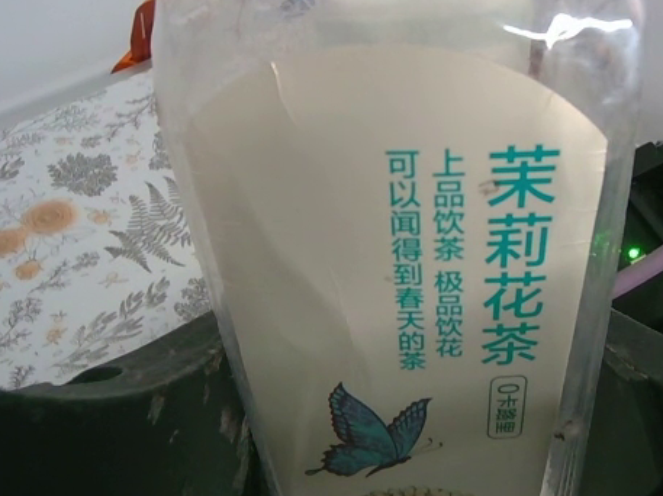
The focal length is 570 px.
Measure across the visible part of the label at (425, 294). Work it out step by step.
Physical size ≈ 4.3 cm
Endpoints: (216, 294), (579, 294)
Size in the image = 579 - 216 = 363 px
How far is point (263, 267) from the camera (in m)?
0.06
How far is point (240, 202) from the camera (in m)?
0.06
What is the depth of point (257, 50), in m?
0.06
